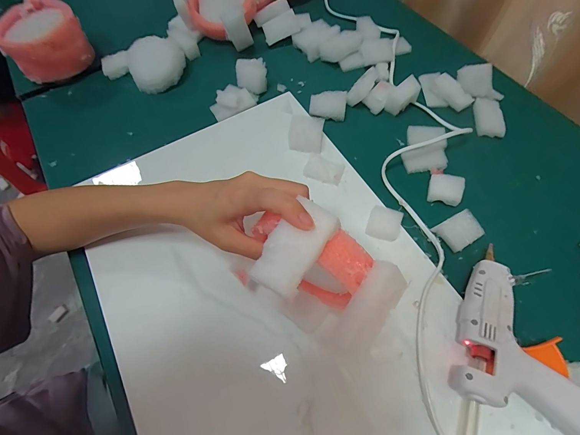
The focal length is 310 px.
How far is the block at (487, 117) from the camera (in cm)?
38.6
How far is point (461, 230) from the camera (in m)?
0.30
